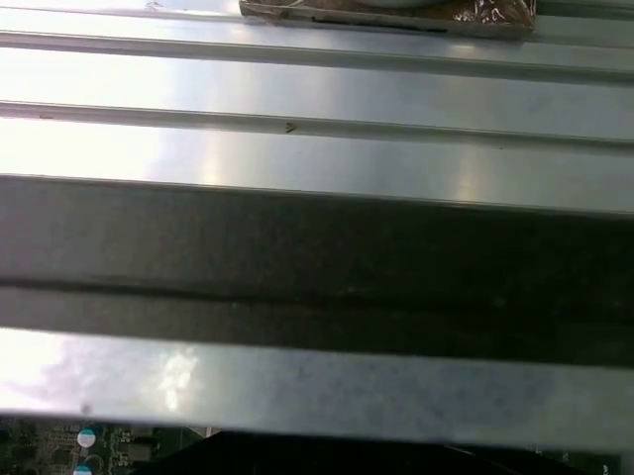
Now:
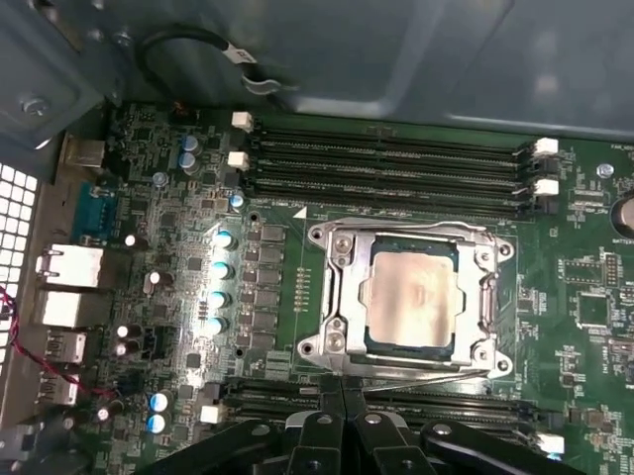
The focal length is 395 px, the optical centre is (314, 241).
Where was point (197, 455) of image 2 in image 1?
on the gripper
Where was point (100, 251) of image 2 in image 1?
out of view
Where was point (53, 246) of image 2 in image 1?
out of view
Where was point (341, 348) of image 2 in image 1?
out of view
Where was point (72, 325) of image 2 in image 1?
out of view
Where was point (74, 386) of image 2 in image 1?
out of view
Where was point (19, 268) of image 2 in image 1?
out of view
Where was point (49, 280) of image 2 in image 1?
out of view
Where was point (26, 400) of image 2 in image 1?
out of view
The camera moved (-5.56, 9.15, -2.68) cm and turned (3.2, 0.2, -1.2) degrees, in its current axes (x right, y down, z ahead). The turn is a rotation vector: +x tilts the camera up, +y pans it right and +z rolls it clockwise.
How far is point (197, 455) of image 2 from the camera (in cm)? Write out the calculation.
In image 1: it moves with the camera, so can't triangulate
Depth by eye ~ 9.2 cm
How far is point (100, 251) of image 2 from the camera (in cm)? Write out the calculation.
In image 1: out of view, so can't triangulate
Depth by eye ~ 16.3 cm
